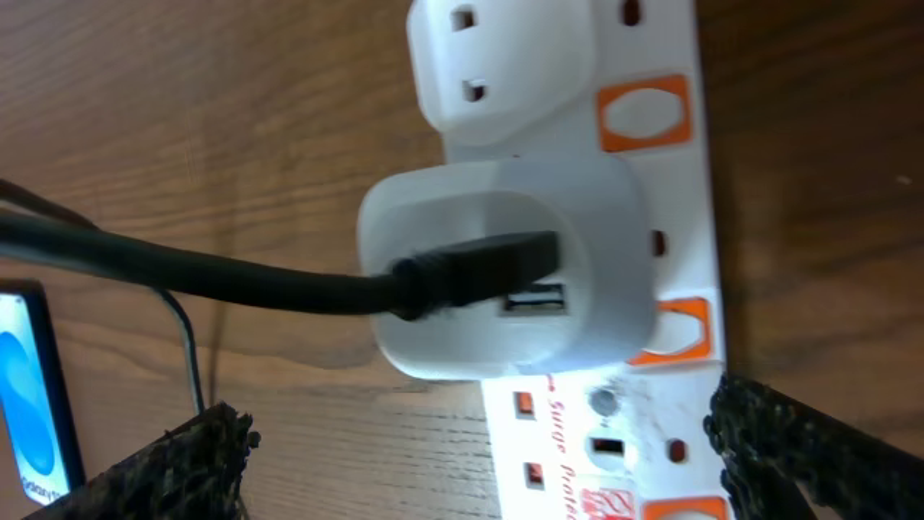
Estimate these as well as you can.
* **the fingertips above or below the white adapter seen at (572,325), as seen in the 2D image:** Below
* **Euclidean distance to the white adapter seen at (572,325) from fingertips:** 0.031 m
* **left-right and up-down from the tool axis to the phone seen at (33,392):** Left by 0.279 m / down by 0.135 m
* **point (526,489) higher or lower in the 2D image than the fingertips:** Lower
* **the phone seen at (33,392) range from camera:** 0.304 m
